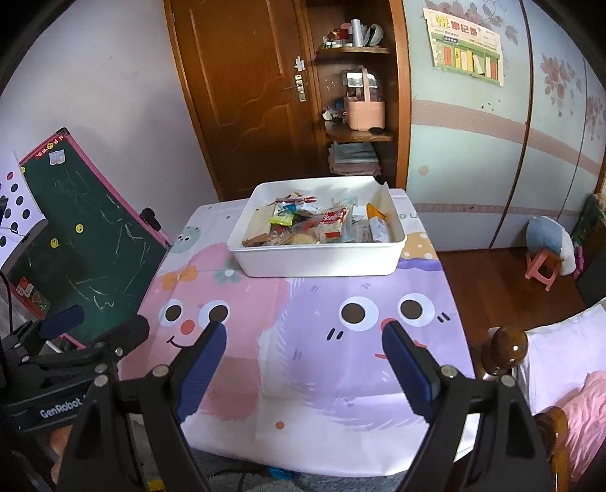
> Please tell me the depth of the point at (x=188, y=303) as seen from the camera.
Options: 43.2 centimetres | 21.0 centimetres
43.2 centimetres
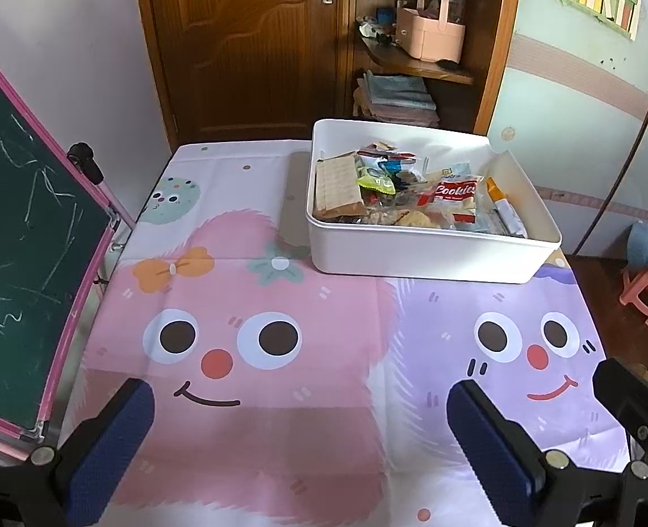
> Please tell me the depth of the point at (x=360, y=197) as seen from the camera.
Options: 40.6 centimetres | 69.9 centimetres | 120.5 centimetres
40.6 centimetres
